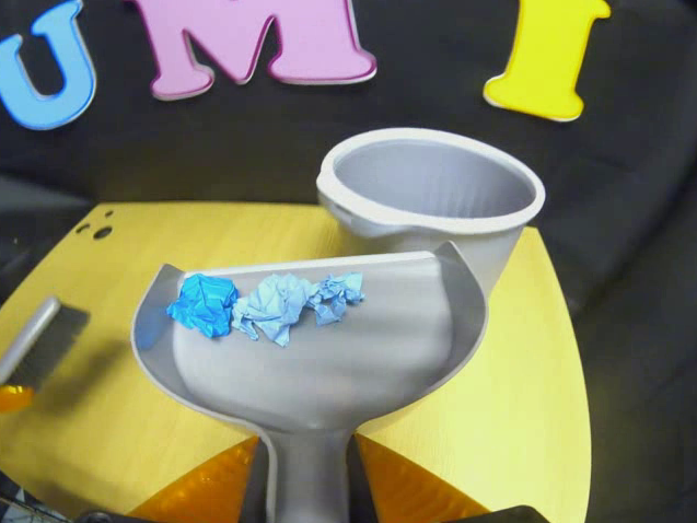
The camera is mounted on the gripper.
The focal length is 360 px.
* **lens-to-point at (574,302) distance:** 68.0 cm
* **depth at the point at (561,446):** 29.5 cm
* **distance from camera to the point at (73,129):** 50.7 cm
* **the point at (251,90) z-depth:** 45.2 cm
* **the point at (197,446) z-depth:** 30.3 cm
